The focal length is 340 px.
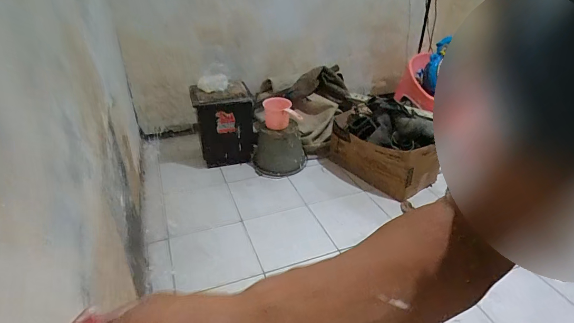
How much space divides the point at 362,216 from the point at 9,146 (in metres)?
1.26

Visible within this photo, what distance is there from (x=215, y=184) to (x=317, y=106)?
0.67 m

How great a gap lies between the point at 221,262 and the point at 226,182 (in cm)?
40.4

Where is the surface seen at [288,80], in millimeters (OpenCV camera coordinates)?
(7, -540, 2276)

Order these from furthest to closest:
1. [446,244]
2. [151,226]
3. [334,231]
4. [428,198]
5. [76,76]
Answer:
[428,198] → [334,231] → [151,226] → [76,76] → [446,244]

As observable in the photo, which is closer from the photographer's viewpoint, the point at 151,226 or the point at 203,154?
the point at 151,226

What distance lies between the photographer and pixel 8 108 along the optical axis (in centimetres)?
45.2

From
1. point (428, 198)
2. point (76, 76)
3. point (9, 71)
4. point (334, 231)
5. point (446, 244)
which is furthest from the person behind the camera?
point (428, 198)

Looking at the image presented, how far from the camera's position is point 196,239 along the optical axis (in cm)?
126.6

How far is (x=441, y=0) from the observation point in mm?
2454

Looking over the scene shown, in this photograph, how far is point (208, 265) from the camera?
1.24 metres

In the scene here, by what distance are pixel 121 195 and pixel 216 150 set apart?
0.80 metres

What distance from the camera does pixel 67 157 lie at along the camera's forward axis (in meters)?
0.57

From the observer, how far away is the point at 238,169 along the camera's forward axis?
1626mm

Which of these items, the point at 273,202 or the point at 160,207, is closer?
the point at 160,207

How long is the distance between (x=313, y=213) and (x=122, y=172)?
2.518 ft

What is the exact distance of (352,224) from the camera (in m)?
1.46

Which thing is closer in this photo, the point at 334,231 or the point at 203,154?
the point at 334,231

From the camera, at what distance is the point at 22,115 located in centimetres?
47.1

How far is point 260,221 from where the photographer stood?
138.3cm

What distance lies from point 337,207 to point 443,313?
1224mm

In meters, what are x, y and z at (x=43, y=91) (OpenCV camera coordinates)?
(-0.357, -0.103, 0.501)

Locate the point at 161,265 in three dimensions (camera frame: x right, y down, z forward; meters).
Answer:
(-0.428, 0.356, 1.169)
